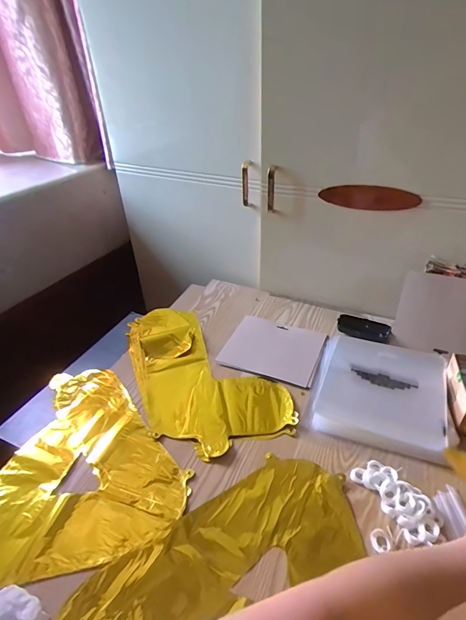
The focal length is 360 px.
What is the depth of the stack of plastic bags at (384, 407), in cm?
64.6
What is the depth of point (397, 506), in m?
0.486
